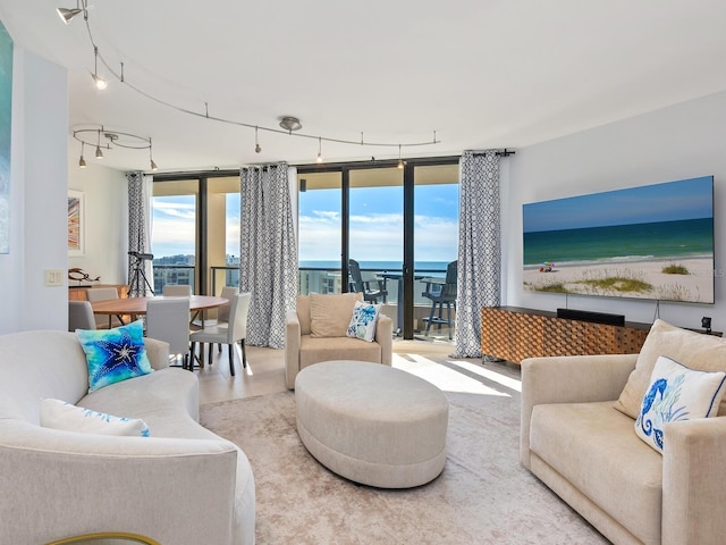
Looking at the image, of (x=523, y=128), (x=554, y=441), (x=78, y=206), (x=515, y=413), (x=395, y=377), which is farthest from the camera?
(x=78, y=206)

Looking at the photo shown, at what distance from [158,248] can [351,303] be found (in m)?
3.95

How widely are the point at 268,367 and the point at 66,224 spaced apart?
7.80 ft

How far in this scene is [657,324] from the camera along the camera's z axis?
221 cm

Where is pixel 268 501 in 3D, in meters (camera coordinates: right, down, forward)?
(-0.45, 1.09, 1.94)

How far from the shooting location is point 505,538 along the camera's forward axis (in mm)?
1687

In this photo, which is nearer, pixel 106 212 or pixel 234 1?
pixel 234 1

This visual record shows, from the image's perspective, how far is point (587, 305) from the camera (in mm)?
4172

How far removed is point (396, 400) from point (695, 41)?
2740 millimetres

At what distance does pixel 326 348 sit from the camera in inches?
143

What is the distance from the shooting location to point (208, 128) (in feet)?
13.3

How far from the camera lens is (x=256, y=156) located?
5.20 m

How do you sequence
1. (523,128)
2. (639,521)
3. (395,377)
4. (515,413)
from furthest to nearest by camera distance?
(523,128) → (515,413) → (395,377) → (639,521)

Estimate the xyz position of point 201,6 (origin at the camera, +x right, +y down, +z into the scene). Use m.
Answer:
(-0.84, -1.39, 2.12)

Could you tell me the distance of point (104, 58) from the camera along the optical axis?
2.67m

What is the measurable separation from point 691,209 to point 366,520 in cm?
334

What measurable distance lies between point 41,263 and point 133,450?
2.35 m

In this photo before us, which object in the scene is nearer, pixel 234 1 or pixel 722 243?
pixel 234 1

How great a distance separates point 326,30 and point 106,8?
1.16 m

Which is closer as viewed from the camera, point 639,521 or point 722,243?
point 639,521

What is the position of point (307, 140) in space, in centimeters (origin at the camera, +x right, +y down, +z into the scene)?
(-60, -144, 441)

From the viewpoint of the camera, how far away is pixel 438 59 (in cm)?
265

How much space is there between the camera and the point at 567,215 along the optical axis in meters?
4.09
